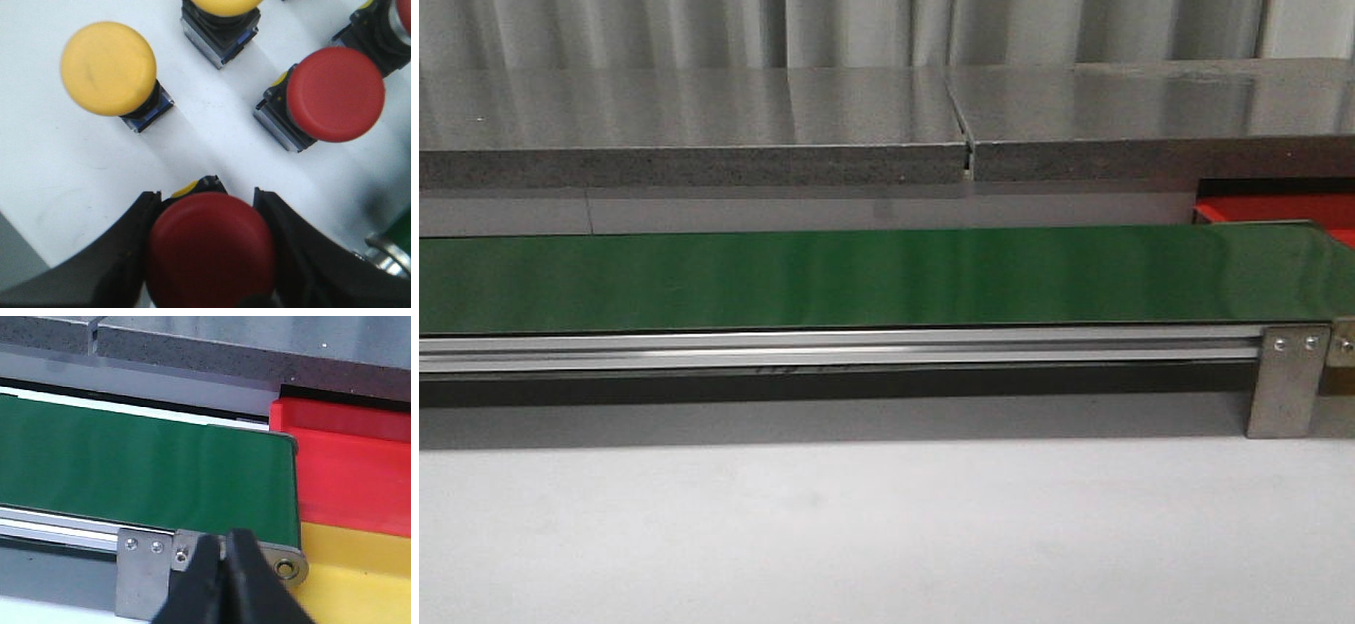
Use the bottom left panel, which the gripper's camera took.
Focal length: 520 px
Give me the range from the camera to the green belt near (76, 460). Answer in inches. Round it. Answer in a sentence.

The distance from the camera to the green belt near (76, 460) is 15 inches.

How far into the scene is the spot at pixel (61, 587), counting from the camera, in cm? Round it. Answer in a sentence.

The distance from the camera to the spot at pixel (61, 587) is 36 centimetres.

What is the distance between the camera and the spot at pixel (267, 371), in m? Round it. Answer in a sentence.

The range from the camera to the spot at pixel (267, 371) is 0.58 metres.

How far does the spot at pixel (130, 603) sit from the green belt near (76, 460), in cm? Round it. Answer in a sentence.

Taking depth into account, the green belt near (76, 460) and the spot at pixel (130, 603) are 11 centimetres apart.

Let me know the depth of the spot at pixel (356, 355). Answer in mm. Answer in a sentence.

Seen from the camera, the spot at pixel (356, 355) lies at a depth of 579 millimetres.

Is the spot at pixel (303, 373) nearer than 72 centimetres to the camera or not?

yep

